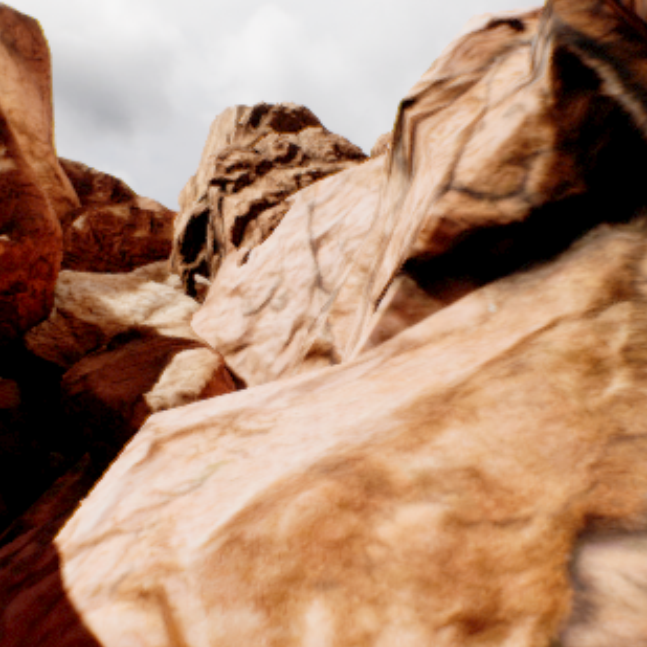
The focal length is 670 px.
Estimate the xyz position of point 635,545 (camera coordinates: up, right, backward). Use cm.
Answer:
(-147, 204, -463)

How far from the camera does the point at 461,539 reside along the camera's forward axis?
4845 mm

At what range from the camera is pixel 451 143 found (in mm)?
8918

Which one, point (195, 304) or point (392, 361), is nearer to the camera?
point (392, 361)

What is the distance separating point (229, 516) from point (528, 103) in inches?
232

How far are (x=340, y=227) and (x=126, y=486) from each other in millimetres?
19908

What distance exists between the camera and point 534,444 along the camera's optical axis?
17.6ft

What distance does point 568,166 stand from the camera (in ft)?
25.5

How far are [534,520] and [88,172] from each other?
2462 inches

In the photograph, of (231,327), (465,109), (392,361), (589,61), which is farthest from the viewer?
(231,327)

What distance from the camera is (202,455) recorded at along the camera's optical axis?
662 cm

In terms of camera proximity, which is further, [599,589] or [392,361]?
[392,361]

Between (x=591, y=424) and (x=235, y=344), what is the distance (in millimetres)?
21298

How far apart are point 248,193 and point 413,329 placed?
80.1 ft

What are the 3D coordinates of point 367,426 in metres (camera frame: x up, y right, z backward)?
(-0.90, 0.37, -5.96)

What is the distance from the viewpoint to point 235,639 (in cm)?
446

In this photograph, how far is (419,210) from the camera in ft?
27.9

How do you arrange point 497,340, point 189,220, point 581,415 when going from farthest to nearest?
point 189,220, point 497,340, point 581,415

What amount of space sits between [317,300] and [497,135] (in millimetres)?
16304

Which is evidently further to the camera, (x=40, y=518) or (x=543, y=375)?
(x=40, y=518)

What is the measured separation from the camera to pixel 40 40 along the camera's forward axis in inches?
1811

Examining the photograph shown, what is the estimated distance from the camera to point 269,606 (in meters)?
4.61

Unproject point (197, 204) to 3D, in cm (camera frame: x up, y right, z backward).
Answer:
(635, -675, -3510)
